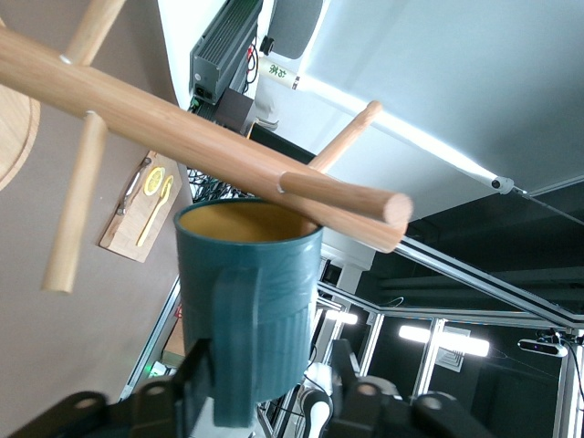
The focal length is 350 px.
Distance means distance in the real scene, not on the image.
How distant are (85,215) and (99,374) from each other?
1147 millimetres

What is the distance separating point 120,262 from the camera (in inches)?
31.05

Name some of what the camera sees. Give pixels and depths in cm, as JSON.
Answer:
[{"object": "cup", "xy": [246, 301], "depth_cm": 15.0}, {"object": "peg", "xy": [342, 193], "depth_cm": 13.8}, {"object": "pole", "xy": [182, 119], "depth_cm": 16.3}, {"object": "handle", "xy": [233, 338], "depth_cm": 14.9}]

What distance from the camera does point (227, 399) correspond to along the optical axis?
15.5 centimetres

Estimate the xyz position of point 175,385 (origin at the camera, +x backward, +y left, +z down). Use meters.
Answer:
(-0.118, 0.040, 0.055)

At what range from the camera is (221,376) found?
0.504ft

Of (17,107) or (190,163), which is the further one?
(17,107)

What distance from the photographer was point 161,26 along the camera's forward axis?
0.490 m

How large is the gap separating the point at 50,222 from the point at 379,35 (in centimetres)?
261.8

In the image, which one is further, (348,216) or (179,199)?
(179,199)

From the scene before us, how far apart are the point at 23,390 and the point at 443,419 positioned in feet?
2.297

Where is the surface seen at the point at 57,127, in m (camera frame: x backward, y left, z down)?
(-0.361, 0.245, -0.099)

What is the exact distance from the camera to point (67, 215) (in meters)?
0.139

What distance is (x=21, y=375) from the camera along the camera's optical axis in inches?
20.97

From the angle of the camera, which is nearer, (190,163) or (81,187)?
(81,187)

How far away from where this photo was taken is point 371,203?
12.9 centimetres

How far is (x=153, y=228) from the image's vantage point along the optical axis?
0.866m

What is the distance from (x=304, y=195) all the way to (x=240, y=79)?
866mm
